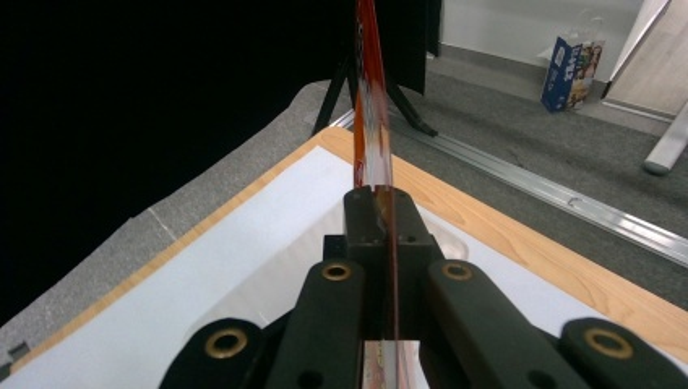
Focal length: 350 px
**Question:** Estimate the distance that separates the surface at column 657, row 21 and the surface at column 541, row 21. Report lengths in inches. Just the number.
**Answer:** 30.9

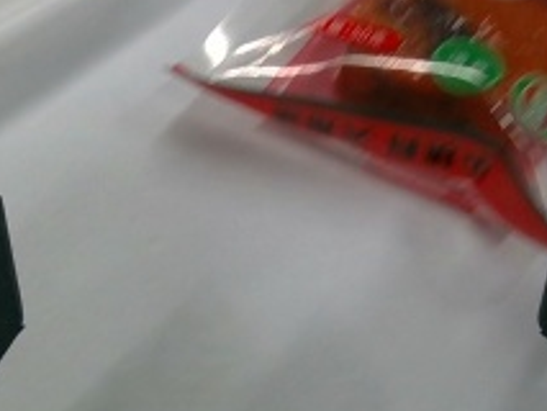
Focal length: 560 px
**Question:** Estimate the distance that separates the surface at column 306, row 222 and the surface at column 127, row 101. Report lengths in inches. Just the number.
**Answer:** 2.6

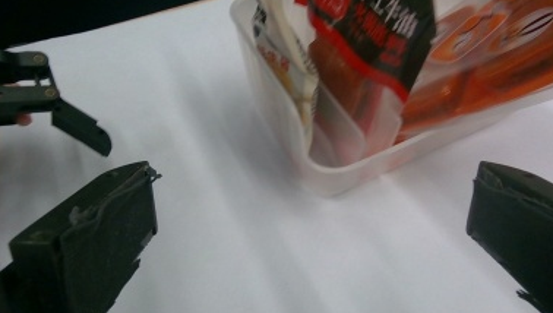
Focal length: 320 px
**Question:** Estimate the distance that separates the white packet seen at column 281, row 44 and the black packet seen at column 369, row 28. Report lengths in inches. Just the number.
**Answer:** 1.9

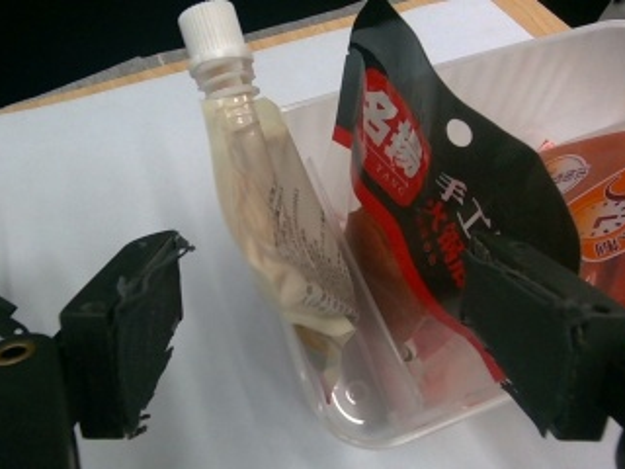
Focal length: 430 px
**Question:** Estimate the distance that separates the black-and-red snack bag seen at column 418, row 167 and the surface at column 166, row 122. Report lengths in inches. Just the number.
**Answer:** 9.3

